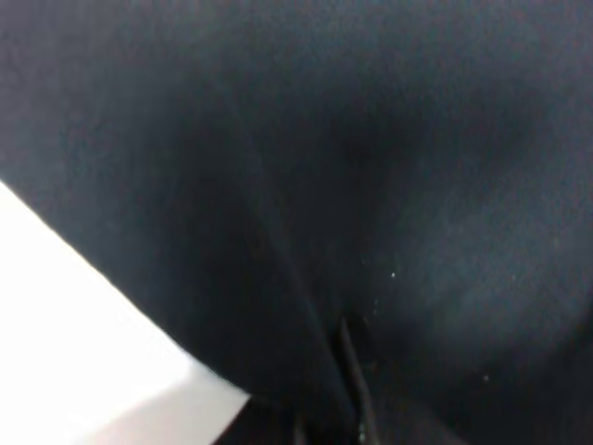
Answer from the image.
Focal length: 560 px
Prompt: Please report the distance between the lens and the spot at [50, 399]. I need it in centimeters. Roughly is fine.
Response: Close to 11cm.

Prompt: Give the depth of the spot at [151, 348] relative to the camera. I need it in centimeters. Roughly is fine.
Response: The camera is 11cm from the spot at [151, 348].

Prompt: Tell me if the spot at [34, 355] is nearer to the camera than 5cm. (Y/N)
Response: N.

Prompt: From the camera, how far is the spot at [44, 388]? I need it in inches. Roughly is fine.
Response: 4in.

